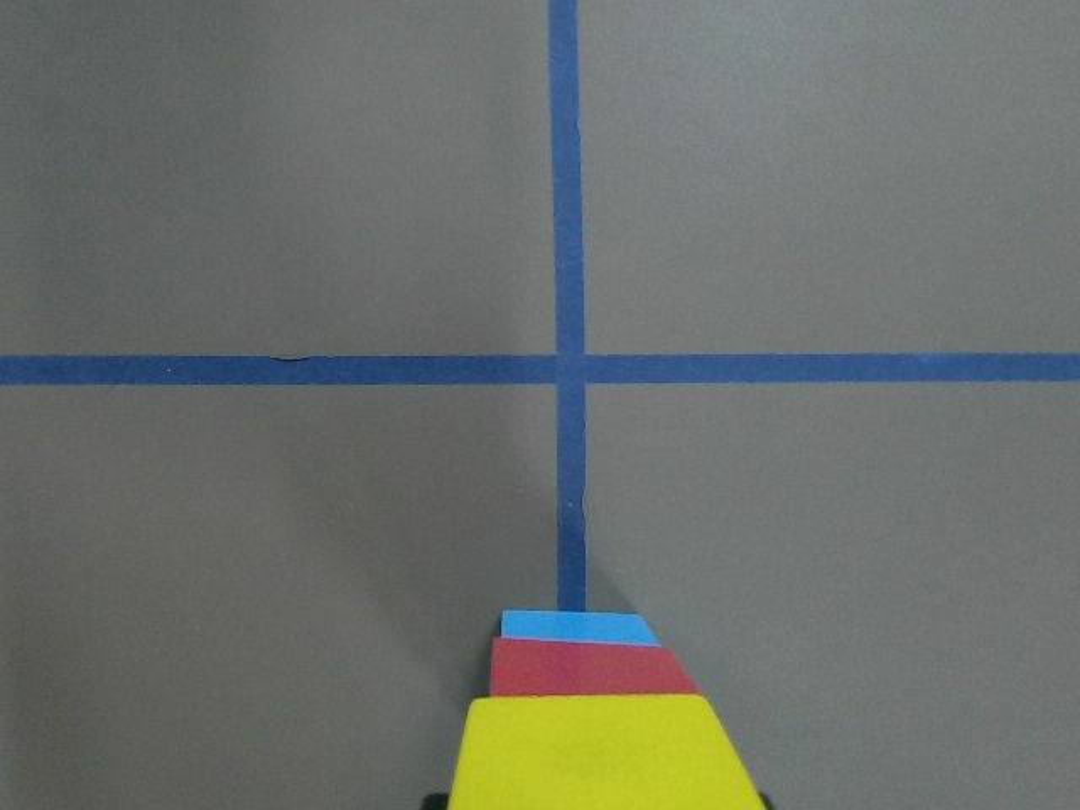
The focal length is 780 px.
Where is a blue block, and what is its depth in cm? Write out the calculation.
Position in the image: (542, 625)
Endpoints: (501, 623), (650, 630)
Size in the image = √((650 - 501)² + (630 - 623)²) = 149 px
Actual size ≈ 4.9 cm
Depth = focal length × actual size / size in the image = 780 × 4.9 / 149 = 25.7 cm
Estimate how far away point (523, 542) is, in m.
0.27
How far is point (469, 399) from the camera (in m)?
0.27
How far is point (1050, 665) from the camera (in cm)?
28.0
